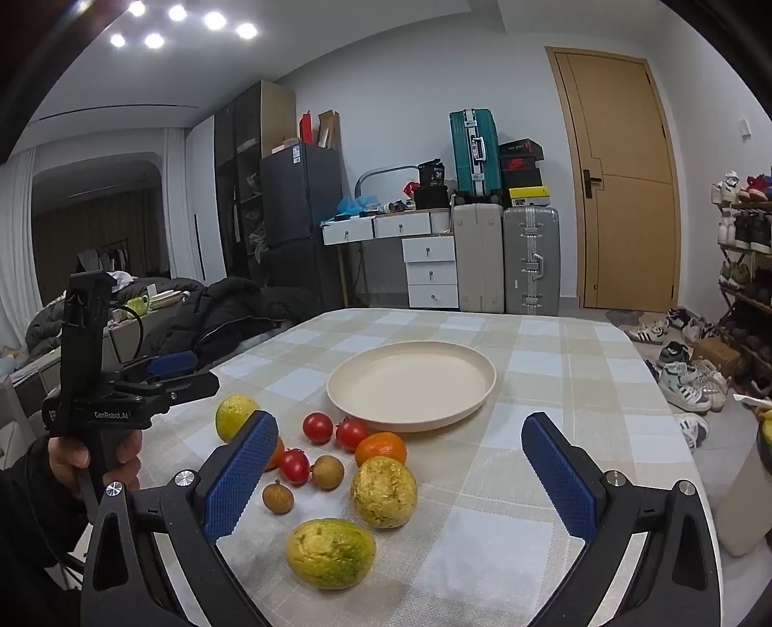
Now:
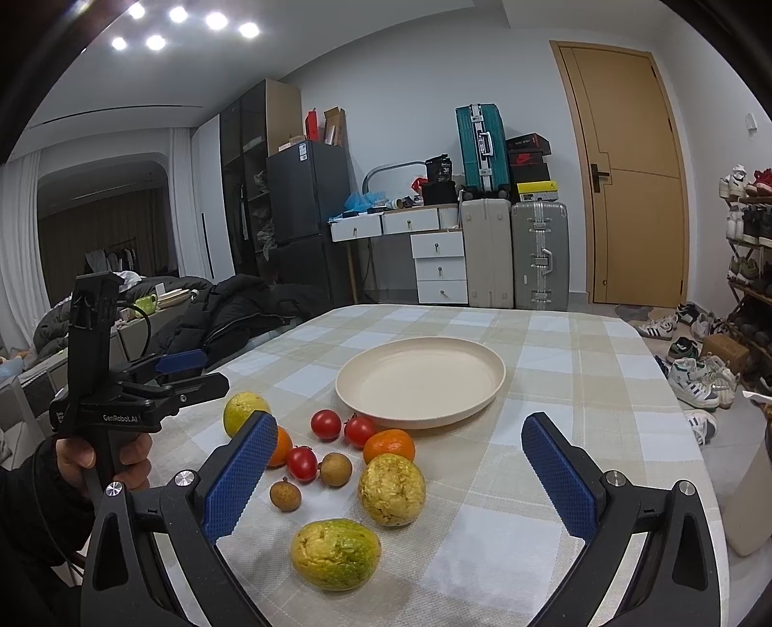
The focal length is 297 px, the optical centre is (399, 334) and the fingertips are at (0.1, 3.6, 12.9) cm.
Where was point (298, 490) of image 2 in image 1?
[291, 492]
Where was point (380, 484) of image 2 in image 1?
[373, 486]
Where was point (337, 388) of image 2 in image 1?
[329, 392]
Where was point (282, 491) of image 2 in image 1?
[274, 494]
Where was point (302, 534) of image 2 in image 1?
[299, 531]
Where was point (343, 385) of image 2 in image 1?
[335, 388]
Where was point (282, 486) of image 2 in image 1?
[274, 489]
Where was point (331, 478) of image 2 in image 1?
[323, 480]
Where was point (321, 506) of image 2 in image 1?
[313, 508]
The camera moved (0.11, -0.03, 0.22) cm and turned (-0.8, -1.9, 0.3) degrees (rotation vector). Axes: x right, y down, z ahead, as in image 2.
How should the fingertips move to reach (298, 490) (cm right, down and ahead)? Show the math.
Match in image 1: (291, 492)
Lens distortion: too large to triangulate
Estimated depth ~ 19.7 cm
Right of the camera ~ -7.8 cm
Down from the camera ~ 12.0 cm
Offset = (right, down, depth) - fingertips = (-7.8, 12.0, 19.7) - (0.1, 3.6, 12.9) = (-7.9, 8.4, 6.8) cm
Would closing now pinch that exact spot? no
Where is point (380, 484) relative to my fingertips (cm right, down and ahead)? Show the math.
Match in image 1: (373, 486)
Lens distortion: too large to triangulate
Estimated depth ~ 16.8 cm
Right of the camera ~ -1.2 cm
Down from the camera ~ 9.4 cm
Offset = (right, down, depth) - fingertips = (-1.2, 9.4, 16.8) - (0.1, 3.6, 12.9) = (-1.3, 5.8, 3.9) cm
Would closing now pinch that exact spot? no
